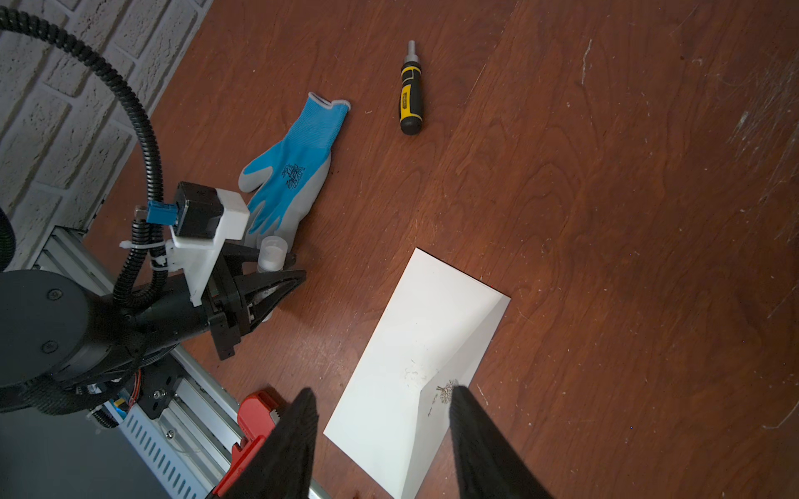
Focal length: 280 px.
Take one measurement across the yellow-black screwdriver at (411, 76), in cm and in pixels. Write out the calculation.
Physical size ≈ 12.4 cm
Edge pixels: (411, 40), (411, 135)
Apparent size = 135 - 40 = 95 px
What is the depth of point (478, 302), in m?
0.292
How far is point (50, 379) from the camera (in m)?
0.175
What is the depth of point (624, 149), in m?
0.281
